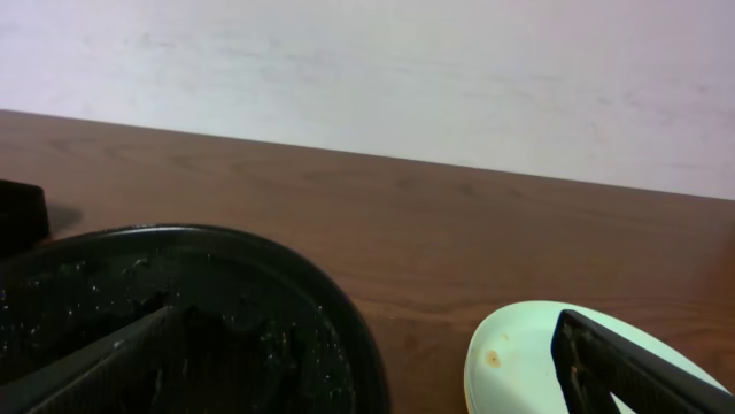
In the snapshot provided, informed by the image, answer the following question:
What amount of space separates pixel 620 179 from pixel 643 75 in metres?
0.17

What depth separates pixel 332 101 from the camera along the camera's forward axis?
57.6 cm

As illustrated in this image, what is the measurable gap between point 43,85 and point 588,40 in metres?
0.86

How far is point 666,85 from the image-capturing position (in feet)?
1.74

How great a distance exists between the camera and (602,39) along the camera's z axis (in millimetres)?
510

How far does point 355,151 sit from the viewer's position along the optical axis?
0.61m

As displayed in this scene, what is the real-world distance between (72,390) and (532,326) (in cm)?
31.1

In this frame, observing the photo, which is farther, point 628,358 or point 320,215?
point 320,215

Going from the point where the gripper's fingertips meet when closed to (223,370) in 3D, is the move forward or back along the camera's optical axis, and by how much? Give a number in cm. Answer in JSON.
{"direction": "forward", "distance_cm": 16.6}

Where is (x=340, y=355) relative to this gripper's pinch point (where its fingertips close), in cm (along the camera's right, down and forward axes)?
(-1.8, 7.8, 18.4)

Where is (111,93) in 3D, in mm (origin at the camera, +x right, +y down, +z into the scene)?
(-418, -185, 612)

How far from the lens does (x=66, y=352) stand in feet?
0.86

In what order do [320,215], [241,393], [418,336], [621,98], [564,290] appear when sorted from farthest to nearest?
[621,98] → [320,215] → [564,290] → [418,336] → [241,393]

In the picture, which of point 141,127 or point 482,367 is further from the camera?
point 141,127

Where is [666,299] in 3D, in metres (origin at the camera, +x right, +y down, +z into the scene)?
(0.305, 0.095, 0.372)

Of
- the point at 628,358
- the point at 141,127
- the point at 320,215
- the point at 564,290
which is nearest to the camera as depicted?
the point at 628,358

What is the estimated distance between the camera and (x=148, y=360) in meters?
0.08

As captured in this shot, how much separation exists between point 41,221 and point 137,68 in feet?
1.08

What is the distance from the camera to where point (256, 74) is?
0.57 m

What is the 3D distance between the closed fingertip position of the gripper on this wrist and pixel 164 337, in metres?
0.05

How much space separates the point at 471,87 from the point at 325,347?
0.43 metres

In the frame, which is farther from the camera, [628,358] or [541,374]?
[541,374]

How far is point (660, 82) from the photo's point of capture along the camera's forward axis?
1.738 ft

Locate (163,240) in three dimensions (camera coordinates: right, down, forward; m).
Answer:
(-0.196, 0.035, 0.362)

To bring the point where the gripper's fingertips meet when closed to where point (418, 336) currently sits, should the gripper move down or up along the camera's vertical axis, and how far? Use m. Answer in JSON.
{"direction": "down", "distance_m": 0.072}

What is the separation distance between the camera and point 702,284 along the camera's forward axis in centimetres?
40.0

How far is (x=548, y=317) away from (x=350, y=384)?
0.17 metres
